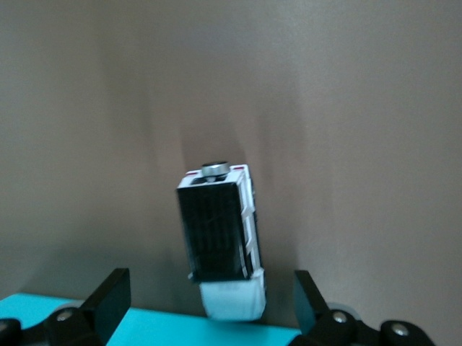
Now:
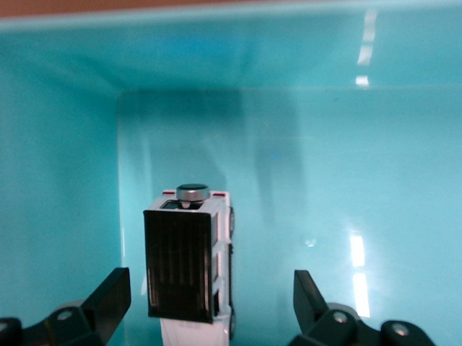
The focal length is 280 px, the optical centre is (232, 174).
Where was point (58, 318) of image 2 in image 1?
on the gripper
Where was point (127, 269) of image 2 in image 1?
on the gripper
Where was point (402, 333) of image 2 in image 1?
on the gripper
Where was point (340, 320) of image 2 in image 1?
on the gripper
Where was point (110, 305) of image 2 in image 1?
on the gripper
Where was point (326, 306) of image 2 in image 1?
on the gripper
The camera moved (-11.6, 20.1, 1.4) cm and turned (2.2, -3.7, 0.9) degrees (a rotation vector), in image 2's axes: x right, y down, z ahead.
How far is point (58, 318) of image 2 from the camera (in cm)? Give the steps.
Same point in image 1: it moves with the camera, so can't triangulate
Depth by eye: about 10.3 cm
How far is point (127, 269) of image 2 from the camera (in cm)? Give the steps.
Same point in image 1: it moves with the camera, so can't triangulate
Depth by eye: about 14.6 cm
